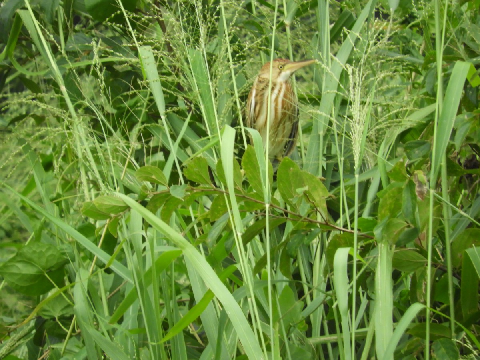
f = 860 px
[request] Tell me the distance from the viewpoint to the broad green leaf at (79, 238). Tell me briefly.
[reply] Looking through the camera, the broad green leaf at (79, 238) is about 43.3 in away.
